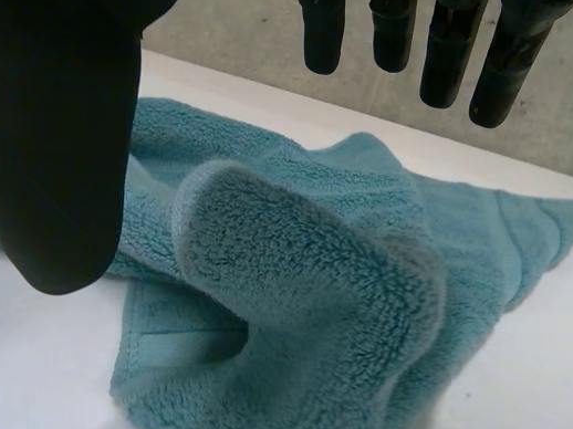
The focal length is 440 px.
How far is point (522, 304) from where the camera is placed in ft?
0.87

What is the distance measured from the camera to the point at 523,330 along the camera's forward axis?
0.24 metres

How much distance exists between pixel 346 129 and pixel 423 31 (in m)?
0.19

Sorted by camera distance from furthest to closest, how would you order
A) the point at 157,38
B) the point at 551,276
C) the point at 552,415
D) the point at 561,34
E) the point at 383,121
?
the point at 157,38 → the point at 383,121 → the point at 561,34 → the point at 551,276 → the point at 552,415

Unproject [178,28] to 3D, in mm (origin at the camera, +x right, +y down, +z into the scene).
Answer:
(-195, -338, 803)

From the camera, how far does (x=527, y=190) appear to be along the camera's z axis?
497 millimetres

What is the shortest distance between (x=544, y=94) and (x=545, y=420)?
1.710 feet

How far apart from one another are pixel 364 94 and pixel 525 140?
0.25 m

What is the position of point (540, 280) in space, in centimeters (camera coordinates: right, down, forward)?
(17.8, 4.6, 29.6)

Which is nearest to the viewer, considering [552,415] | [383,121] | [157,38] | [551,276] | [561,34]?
[552,415]

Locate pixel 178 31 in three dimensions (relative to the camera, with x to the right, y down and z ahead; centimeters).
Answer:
(-19.5, -33.3, 80.6)

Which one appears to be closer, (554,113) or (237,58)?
(554,113)

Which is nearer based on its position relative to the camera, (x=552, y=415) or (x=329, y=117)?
(x=552, y=415)

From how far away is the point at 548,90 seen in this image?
575 millimetres

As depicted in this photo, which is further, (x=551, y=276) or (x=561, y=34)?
(x=561, y=34)

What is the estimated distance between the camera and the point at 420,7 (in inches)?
24.10

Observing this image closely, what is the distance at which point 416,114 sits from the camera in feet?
2.18

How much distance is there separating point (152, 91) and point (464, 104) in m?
0.44

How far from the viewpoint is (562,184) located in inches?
21.76

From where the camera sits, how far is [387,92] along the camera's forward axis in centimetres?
67.4

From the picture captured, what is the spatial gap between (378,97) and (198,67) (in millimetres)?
326

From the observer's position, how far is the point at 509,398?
199 millimetres

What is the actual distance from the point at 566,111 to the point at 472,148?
0.13 metres
